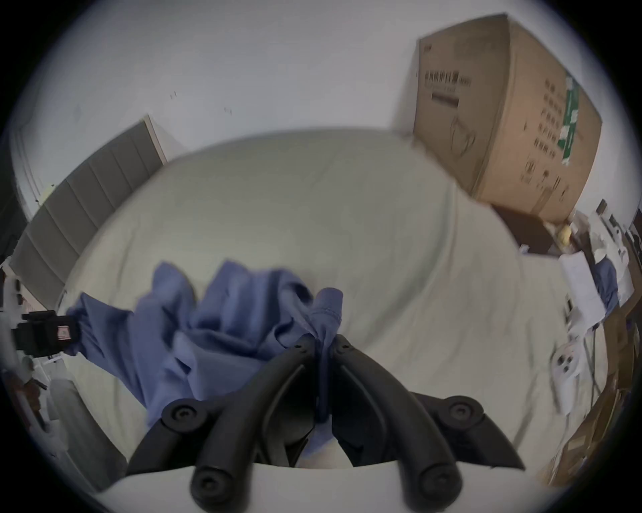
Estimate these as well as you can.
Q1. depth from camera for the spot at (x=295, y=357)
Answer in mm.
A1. Somewhere near 81 mm.

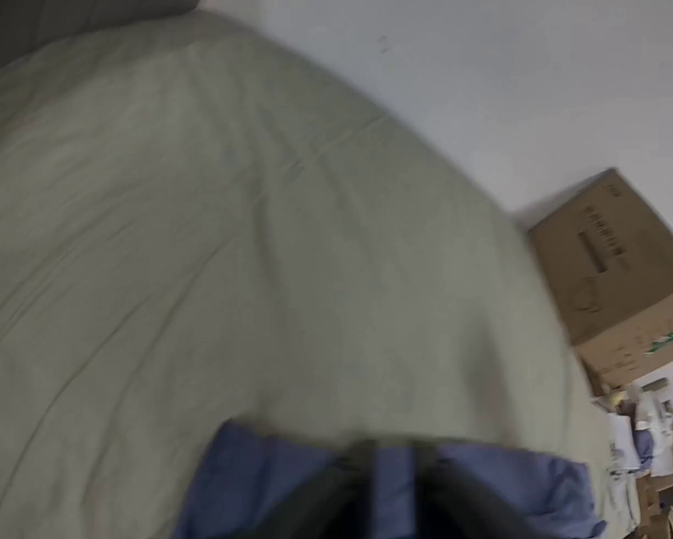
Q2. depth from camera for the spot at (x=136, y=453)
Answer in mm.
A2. Somewhere near 160 mm.

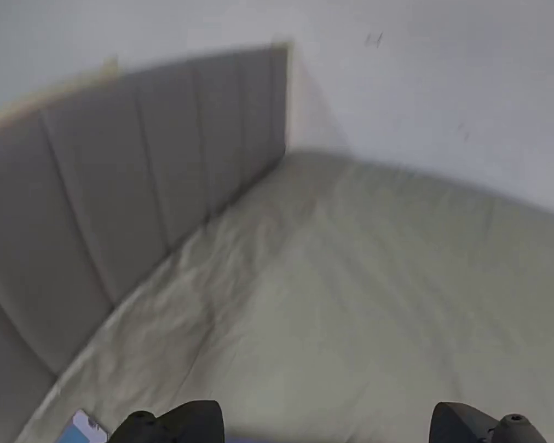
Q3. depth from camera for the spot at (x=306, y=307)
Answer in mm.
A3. Somewhere near 486 mm.

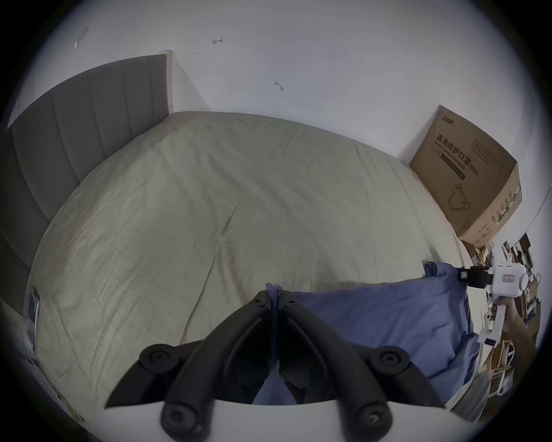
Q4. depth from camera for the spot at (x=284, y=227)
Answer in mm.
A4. Somewhere near 282 mm.

